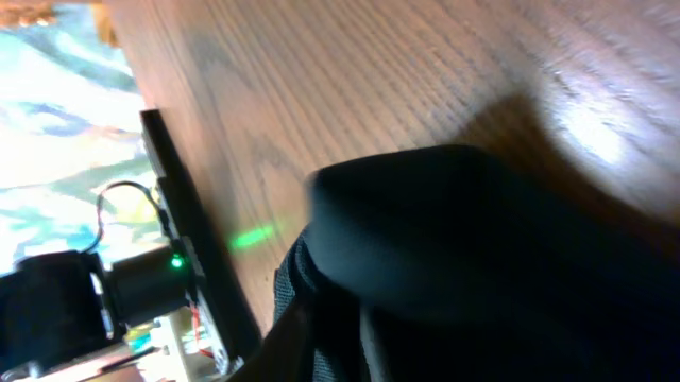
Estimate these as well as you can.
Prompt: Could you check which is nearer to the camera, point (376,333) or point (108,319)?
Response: Point (376,333).

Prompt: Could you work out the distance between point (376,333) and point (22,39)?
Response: Roughly 85.5 cm.

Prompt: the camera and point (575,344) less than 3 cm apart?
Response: No.

